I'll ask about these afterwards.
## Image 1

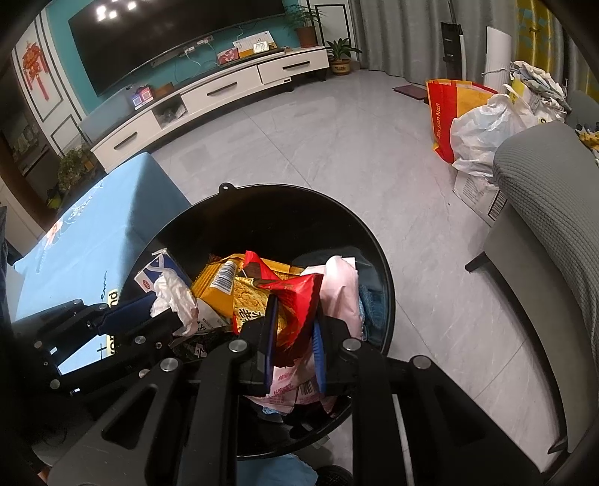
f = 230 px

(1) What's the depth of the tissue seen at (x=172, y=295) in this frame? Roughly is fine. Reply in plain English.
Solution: The depth of the tissue seen at (x=172, y=295) is 0.14 m.
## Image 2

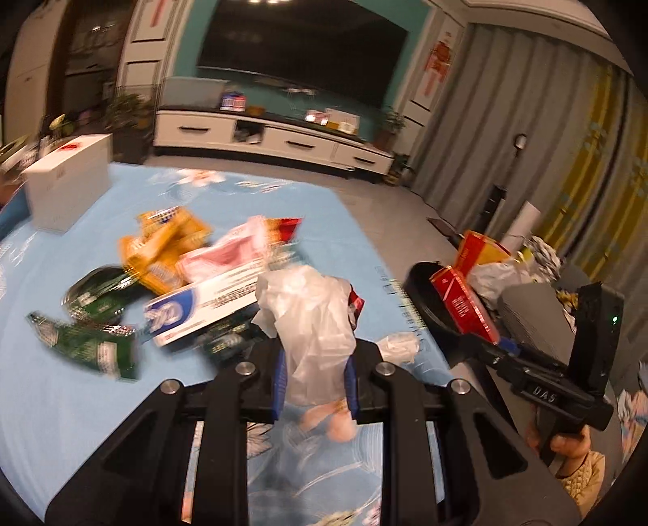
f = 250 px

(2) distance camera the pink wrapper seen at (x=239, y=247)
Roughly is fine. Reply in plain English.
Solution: The camera sees the pink wrapper seen at (x=239, y=247) at a depth of 0.28 m.
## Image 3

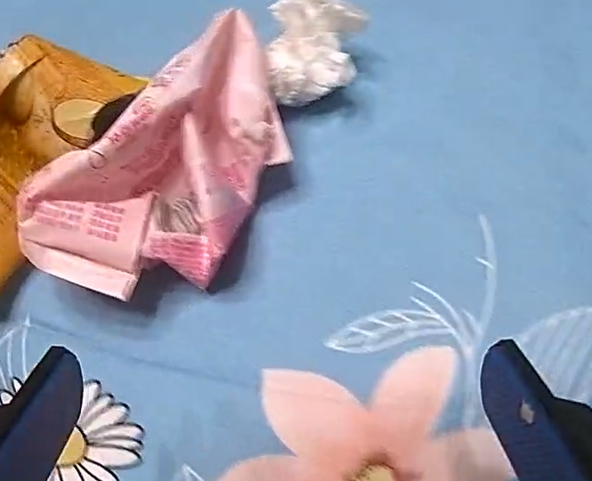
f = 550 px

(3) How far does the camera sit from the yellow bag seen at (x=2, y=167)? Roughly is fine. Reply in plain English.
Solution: Relative to the camera, the yellow bag seen at (x=2, y=167) sits at a depth of 0.21 m.
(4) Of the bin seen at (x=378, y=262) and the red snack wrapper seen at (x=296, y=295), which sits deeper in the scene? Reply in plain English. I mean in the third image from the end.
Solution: Ranking the bin seen at (x=378, y=262) and the red snack wrapper seen at (x=296, y=295) by depth, the farther comes out as the bin.
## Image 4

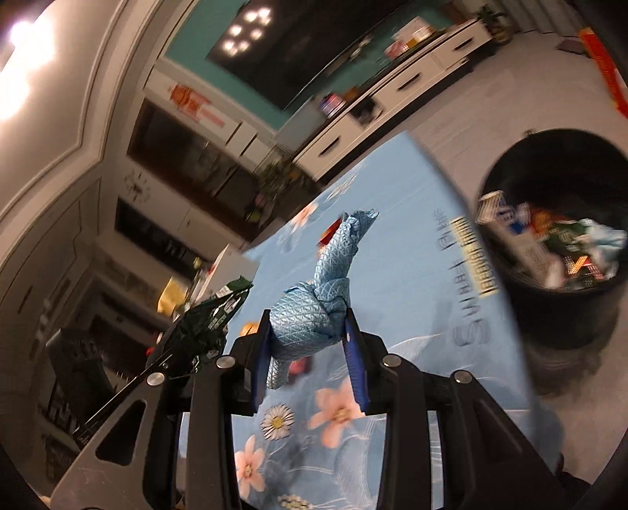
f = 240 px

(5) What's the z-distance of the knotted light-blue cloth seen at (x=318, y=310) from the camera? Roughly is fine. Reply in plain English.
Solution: The knotted light-blue cloth seen at (x=318, y=310) is at a depth of 0.11 m.
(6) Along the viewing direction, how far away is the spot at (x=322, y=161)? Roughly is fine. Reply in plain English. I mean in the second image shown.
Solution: The range from the camera to the spot at (x=322, y=161) is 1.96 m.
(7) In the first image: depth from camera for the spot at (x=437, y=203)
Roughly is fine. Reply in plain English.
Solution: The spot at (x=437, y=203) lies at roughly 0.67 m from the camera.
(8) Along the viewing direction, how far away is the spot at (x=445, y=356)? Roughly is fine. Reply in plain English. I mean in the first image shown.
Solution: Seen from the camera, the spot at (x=445, y=356) lies at a depth of 0.41 m.
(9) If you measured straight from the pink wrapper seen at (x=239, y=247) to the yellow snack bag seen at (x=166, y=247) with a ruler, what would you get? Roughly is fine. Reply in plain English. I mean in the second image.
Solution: The Euclidean distance from the pink wrapper seen at (x=239, y=247) to the yellow snack bag seen at (x=166, y=247) measures 0.09 m.
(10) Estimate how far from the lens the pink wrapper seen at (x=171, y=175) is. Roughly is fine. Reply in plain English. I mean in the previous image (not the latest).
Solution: The z-distance from the camera to the pink wrapper seen at (x=171, y=175) is 0.19 m.
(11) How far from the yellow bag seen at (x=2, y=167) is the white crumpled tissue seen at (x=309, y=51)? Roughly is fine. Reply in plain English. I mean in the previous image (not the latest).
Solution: The estimated distance from the yellow bag seen at (x=2, y=167) to the white crumpled tissue seen at (x=309, y=51) is 0.14 m.
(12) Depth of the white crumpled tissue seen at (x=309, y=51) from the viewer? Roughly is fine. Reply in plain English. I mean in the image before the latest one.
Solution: The camera is separated from the white crumpled tissue seen at (x=309, y=51) by 0.22 m.
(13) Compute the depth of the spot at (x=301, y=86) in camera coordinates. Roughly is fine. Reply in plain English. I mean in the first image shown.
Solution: From where the picture was taken, the spot at (x=301, y=86) is about 1.61 m away.
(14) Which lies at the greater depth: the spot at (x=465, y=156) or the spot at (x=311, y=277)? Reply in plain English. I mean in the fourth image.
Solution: Between the spot at (x=465, y=156) and the spot at (x=311, y=277), the greater distance from the camera belongs to the spot at (x=465, y=156).
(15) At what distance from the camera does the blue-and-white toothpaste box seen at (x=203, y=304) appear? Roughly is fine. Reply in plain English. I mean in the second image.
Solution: Measured from the camera, the blue-and-white toothpaste box seen at (x=203, y=304) is 0.22 m away.
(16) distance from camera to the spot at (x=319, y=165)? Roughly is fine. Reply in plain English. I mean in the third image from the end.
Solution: The depth of the spot at (x=319, y=165) is 2.02 m.
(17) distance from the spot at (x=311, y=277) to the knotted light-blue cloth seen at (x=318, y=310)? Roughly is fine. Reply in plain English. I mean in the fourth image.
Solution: Taking depth into account, the spot at (x=311, y=277) and the knotted light-blue cloth seen at (x=318, y=310) are 0.32 m apart.
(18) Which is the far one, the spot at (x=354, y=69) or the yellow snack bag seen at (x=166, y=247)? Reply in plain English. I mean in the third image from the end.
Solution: When the spot at (x=354, y=69) and the yellow snack bag seen at (x=166, y=247) are compared by camera distance, the farther is the spot at (x=354, y=69).
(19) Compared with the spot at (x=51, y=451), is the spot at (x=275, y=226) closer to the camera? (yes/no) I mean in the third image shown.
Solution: no
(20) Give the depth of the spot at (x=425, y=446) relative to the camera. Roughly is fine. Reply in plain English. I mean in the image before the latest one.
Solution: The range from the camera to the spot at (x=425, y=446) is 0.16 m.
